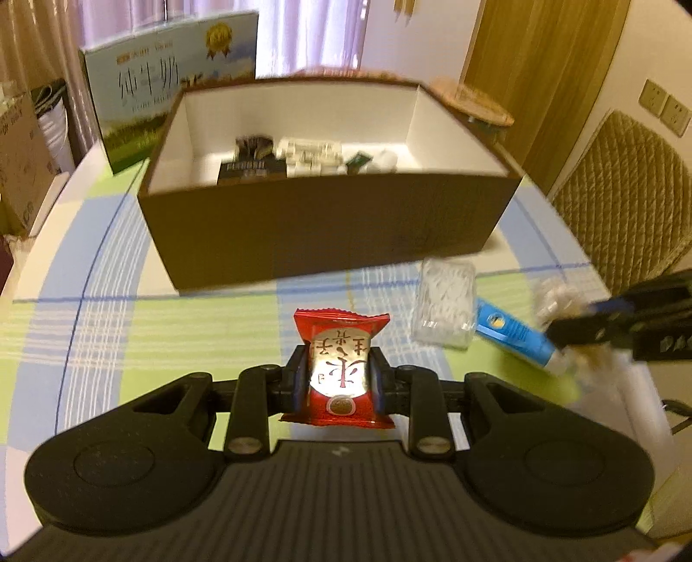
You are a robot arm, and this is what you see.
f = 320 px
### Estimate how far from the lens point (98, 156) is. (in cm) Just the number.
40.8

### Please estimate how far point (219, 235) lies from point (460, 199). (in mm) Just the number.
210

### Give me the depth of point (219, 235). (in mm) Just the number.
240

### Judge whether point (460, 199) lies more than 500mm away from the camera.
No

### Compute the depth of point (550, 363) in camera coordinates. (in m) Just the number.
0.252

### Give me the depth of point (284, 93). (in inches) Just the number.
14.9

